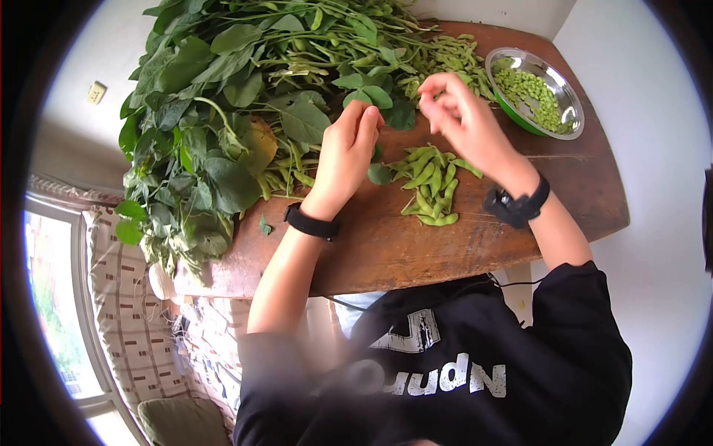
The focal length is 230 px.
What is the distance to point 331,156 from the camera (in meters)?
0.24

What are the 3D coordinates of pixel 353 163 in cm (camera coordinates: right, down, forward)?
(-2.1, -6.2, 23.9)

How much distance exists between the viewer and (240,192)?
28.9 cm

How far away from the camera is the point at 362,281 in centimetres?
32.4

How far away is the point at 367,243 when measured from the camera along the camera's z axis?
1.089 ft

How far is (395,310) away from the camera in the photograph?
0.42 meters

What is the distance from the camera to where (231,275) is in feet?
1.14

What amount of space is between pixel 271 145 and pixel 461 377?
38.1 centimetres

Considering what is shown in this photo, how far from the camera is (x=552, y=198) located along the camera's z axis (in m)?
0.22

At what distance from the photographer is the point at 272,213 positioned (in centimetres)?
35.5

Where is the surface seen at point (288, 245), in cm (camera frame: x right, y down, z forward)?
(-10.1, 2.8, 25.9)

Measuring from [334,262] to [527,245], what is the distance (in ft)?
1.01

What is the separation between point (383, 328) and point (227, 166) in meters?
0.40

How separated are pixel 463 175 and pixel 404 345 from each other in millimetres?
264

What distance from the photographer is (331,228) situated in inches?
13.21

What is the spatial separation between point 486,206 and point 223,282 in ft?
1.51

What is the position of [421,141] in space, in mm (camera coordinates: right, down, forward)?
(81, -132, 354)
